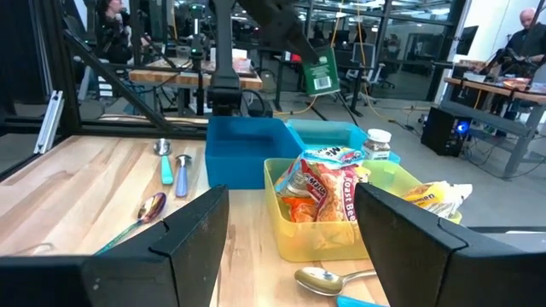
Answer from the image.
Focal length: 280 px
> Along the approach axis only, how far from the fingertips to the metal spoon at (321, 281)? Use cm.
14.5 centimeters.
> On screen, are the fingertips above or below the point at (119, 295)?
Above.
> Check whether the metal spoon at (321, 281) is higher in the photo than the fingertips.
No.
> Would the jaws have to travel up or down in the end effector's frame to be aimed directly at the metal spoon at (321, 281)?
Down.
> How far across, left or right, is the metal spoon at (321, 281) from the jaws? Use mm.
Right by 45 millimeters.
